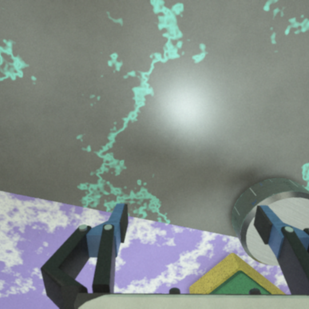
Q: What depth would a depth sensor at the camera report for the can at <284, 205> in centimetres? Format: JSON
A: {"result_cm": 19.8}
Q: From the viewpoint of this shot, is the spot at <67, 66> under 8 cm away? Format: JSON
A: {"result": false}
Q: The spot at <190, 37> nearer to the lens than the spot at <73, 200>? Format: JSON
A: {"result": true}
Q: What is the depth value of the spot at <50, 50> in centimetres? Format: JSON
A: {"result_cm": 19.1}
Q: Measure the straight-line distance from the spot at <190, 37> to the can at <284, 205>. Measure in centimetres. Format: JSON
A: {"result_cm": 16.6}
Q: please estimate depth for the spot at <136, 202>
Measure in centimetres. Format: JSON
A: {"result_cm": 23.8}
